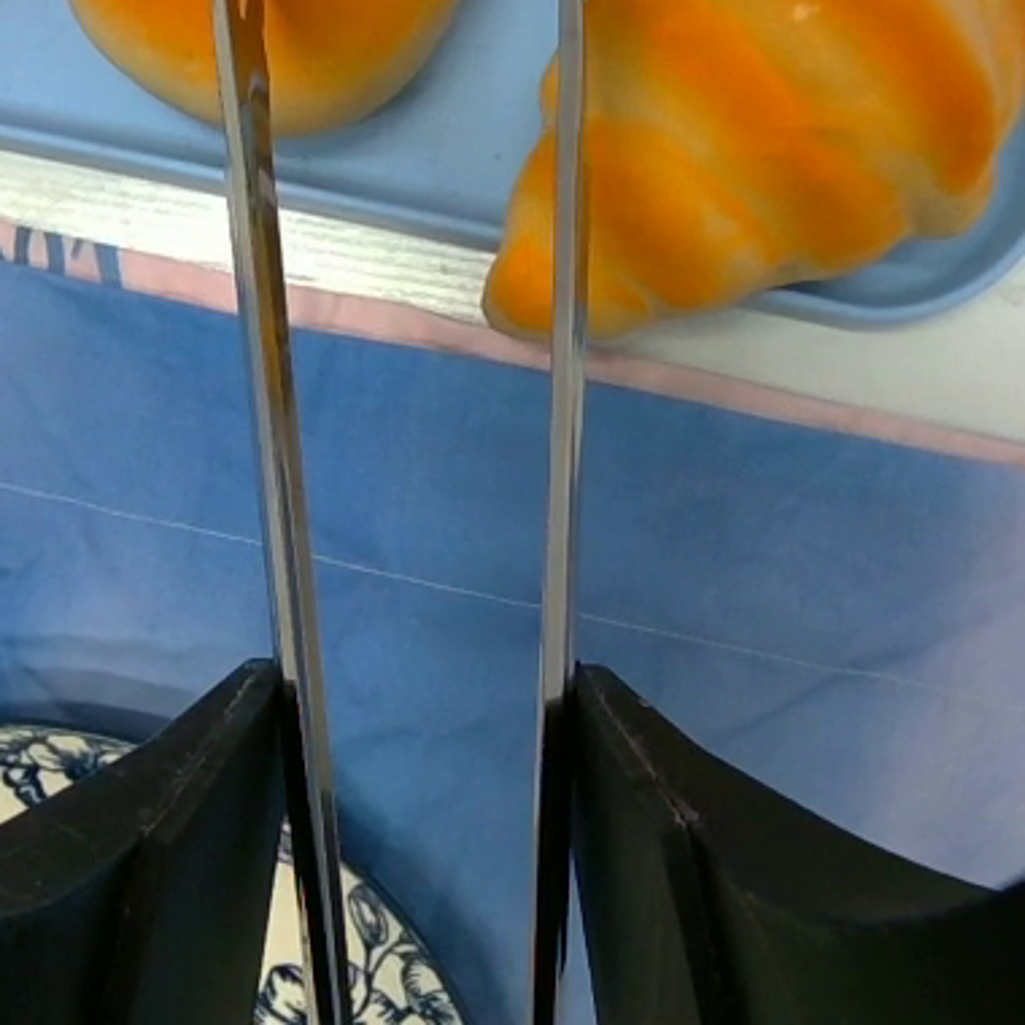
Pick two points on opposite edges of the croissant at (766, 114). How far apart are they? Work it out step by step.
Actual span ≈ 6.9 cm
Edges: (589, 114), (1018, 114)
Apparent span = 1018 - 589 = 429 px
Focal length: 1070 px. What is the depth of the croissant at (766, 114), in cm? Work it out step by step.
Distance = focal length * actual span / apparent span = 1070 * 6.9 / 429 = 17.2 cm
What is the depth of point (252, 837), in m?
0.125
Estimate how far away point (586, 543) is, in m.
0.226
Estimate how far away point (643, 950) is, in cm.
9.4
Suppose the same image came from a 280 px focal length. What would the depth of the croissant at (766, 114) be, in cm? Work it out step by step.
Distance = focal length * actual span / apparent span = 280 * 6.9 / 429 = 4.5 cm
